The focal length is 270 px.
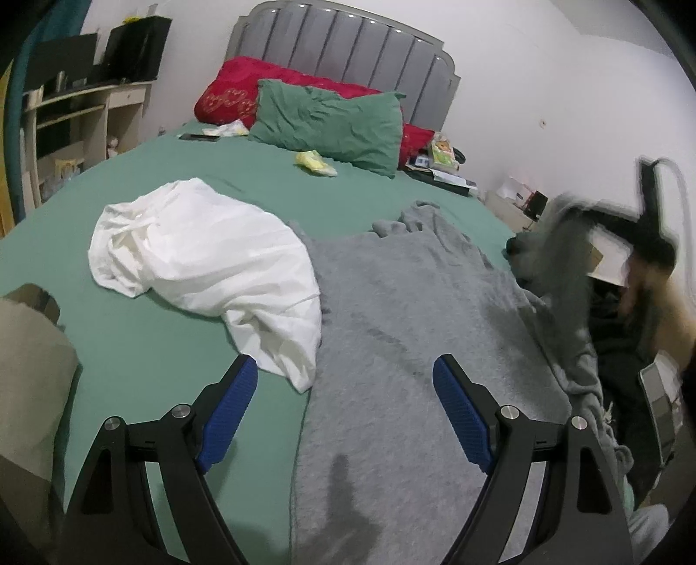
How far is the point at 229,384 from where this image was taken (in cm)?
8.7

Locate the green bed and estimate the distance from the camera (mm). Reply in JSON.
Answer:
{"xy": [174, 357], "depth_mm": 207}

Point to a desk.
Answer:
(83,117)

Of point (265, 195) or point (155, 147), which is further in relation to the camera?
point (155, 147)

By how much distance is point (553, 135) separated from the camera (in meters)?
1.57

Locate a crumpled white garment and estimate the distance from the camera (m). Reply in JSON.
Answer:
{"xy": [205, 261], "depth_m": 0.267}

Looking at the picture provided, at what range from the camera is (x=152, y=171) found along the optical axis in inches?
19.27

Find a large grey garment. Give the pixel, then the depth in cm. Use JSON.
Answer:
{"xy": [405, 330], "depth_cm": 29.7}

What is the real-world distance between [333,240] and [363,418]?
11.60 inches

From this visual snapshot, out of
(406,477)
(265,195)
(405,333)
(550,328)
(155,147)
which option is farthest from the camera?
(155,147)

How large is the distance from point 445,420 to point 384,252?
26.9cm

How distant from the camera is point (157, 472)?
0.410ft

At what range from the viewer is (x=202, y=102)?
0.88m

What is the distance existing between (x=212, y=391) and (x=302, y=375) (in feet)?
0.51

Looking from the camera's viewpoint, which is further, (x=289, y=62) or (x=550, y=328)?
(x=289, y=62)

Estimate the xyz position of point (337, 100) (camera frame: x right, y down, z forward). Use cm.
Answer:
(-2.9, -73.2, 88.8)

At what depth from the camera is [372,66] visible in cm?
119.8

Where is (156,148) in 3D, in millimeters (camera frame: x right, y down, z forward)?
(-603, -440, 625)

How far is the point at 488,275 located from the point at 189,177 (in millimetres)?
684

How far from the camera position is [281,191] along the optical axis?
56.2cm

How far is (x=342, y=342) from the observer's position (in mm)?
255
